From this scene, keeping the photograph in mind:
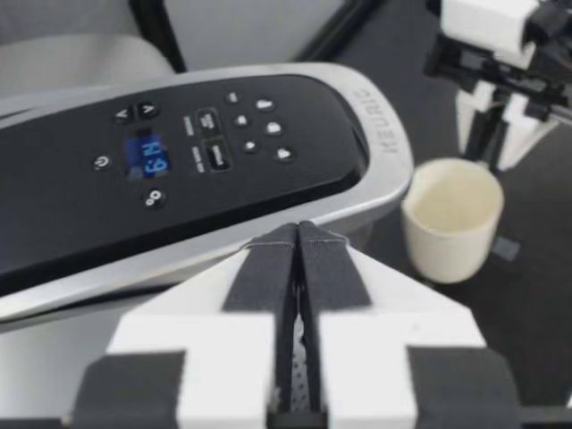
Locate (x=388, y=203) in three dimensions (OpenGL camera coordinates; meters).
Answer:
(0.038, 0.004, -0.257)

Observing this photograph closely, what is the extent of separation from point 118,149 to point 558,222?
1.487 feet

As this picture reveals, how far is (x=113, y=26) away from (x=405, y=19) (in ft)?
1.358

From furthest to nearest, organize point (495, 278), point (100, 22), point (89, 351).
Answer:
point (495, 278)
point (100, 22)
point (89, 351)

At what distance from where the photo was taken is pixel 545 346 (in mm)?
499

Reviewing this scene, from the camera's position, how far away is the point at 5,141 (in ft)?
0.847

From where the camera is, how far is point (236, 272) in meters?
0.087

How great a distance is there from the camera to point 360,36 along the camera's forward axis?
71.7 centimetres

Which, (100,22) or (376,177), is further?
(100,22)

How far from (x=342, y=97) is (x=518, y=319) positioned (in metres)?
0.327

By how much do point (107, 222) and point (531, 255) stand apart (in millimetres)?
433

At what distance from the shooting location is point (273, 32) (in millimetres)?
618

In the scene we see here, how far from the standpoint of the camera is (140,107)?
0.868 feet

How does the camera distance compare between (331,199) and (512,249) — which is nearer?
(331,199)

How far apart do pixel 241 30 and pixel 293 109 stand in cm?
33.0

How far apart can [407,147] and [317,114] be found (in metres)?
0.046

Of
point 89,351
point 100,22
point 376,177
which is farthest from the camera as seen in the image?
point 100,22

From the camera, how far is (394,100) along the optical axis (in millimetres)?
659

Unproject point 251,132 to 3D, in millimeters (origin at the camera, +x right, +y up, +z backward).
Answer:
(-24, 36, -262)

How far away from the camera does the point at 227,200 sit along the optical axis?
0.241 meters

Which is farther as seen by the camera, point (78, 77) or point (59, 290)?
point (78, 77)

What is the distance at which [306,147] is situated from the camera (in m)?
0.260

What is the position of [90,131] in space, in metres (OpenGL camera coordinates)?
(-0.097, 0.036, -0.258)
